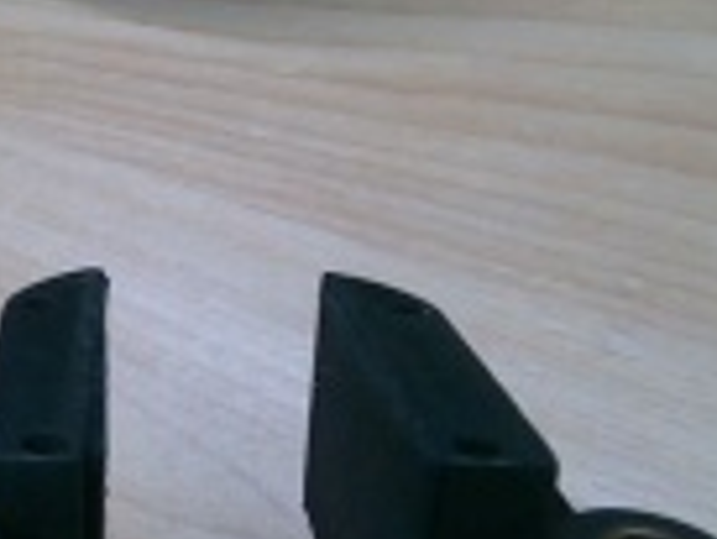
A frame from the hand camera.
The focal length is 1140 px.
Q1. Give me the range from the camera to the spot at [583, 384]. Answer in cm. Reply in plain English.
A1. The depth of the spot at [583, 384] is 17 centimeters.

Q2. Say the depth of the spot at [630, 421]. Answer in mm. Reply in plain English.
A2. The spot at [630, 421] lies at roughly 164 millimeters from the camera.

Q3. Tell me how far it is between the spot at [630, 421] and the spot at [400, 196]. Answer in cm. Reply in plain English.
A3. The actual distance between the spot at [630, 421] and the spot at [400, 196] is close to 5 centimeters.

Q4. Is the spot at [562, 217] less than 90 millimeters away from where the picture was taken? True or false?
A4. False.

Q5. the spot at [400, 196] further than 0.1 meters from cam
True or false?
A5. True.

